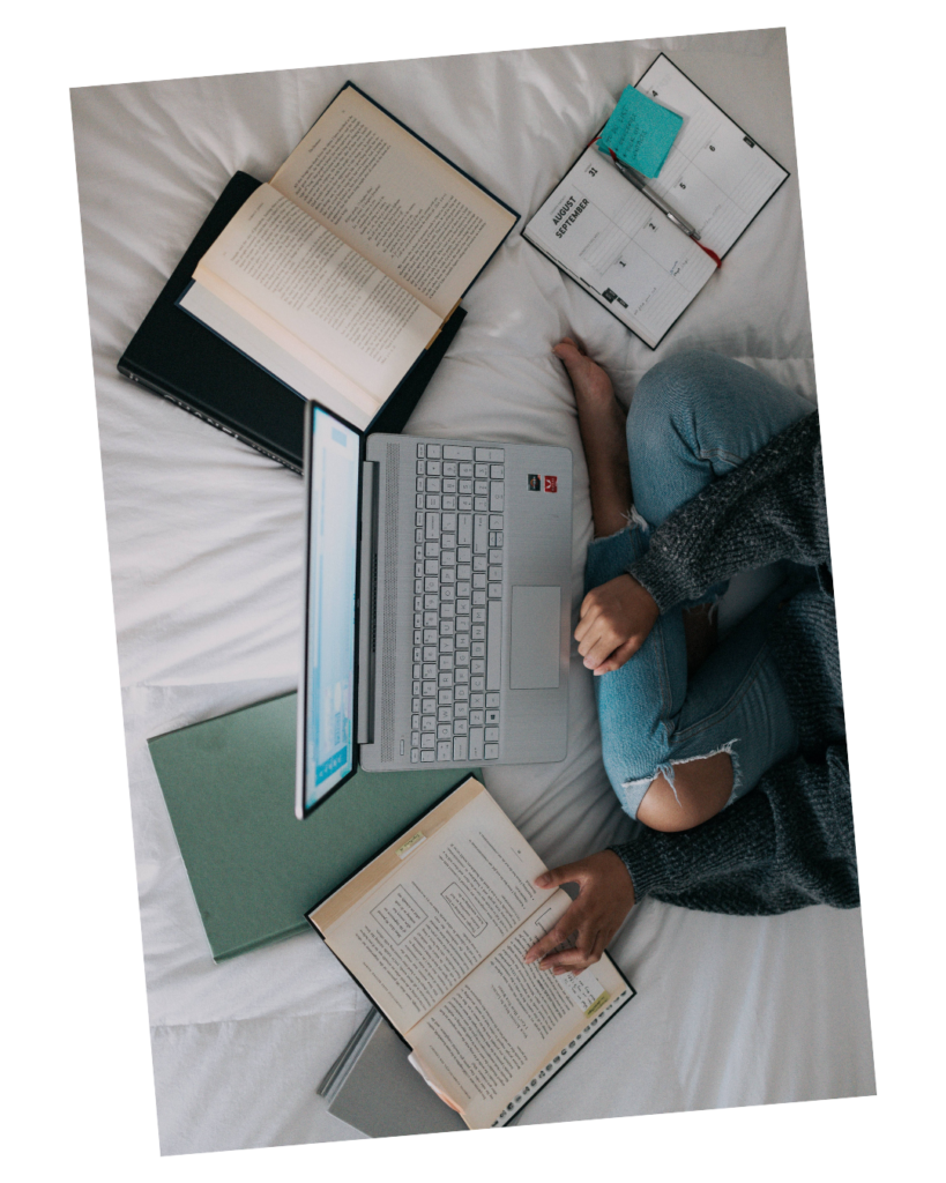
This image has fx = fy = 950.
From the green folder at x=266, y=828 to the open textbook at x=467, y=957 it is 26.0 cm.
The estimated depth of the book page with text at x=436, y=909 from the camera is 103.3 cm.
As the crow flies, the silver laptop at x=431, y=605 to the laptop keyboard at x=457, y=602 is 3.0 cm.
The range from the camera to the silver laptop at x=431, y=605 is 100.8 cm.
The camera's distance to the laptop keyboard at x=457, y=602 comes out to 101.7 cm.
